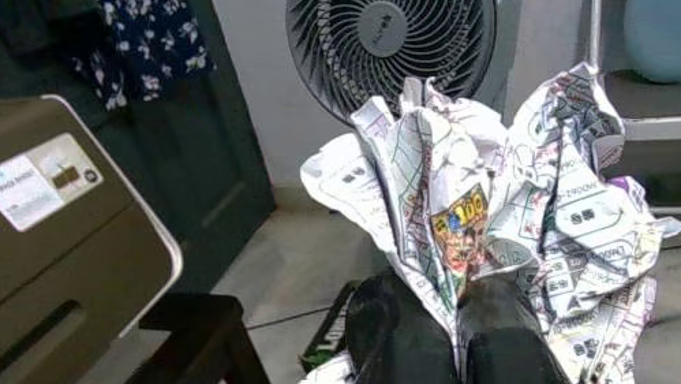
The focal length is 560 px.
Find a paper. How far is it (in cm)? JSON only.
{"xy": [464, 197], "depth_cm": 9.4}
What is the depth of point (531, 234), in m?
0.101
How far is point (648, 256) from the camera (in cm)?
10.6
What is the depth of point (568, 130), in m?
0.106
